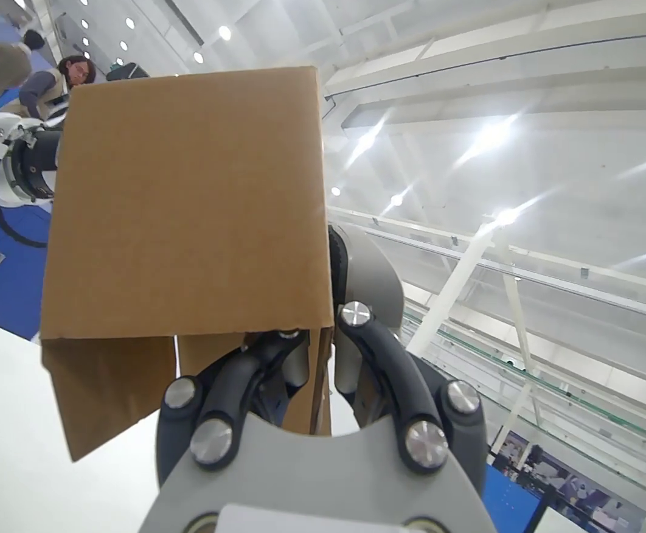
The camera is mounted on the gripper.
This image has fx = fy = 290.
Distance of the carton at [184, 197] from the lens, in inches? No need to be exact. 4 inches.
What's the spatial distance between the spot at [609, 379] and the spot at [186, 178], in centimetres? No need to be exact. 692 centimetres.
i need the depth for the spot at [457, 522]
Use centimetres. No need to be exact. 5 centimetres.
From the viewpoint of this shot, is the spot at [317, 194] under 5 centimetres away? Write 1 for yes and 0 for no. 0
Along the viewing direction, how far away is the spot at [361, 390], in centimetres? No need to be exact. 9 centimetres.
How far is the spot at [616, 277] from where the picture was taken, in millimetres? 3510 millimetres.
